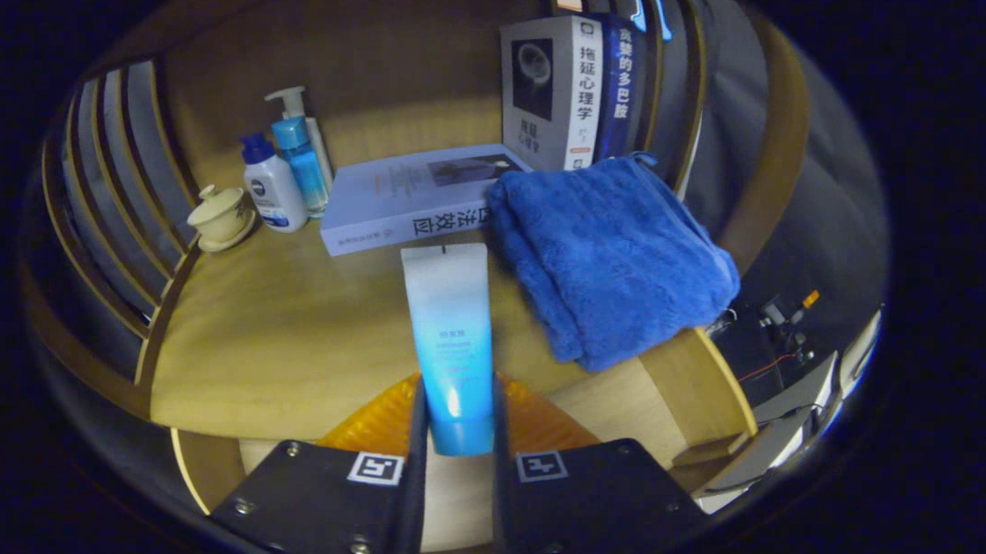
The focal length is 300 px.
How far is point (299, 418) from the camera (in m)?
0.150
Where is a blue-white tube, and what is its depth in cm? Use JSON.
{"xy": [444, 270], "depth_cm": 12.5}
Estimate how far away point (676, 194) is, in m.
0.210
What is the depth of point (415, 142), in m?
0.358
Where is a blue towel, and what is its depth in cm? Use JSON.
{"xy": [626, 275], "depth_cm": 16.0}
